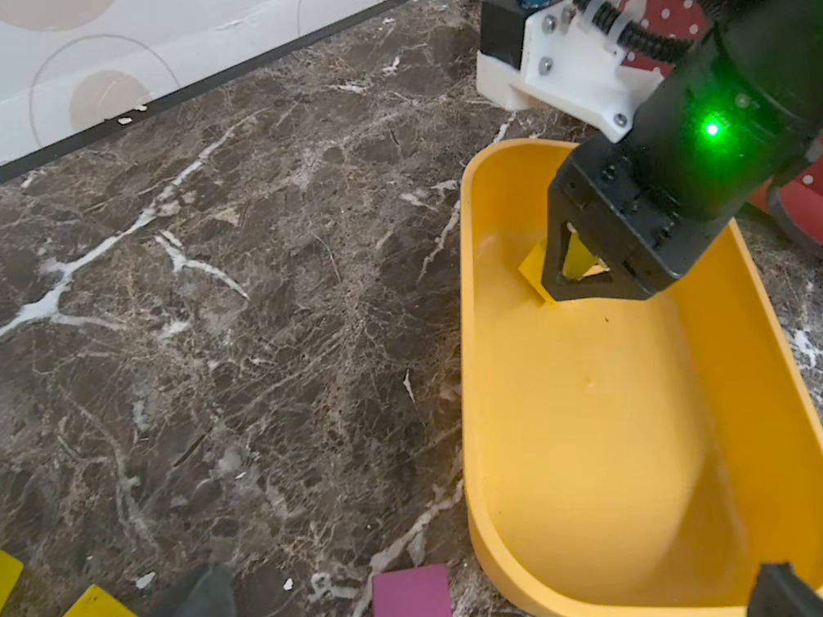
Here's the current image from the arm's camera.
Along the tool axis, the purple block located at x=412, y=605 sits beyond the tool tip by 73 mm.
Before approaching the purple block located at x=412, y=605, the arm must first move 30 mm to the left and 112 mm down.
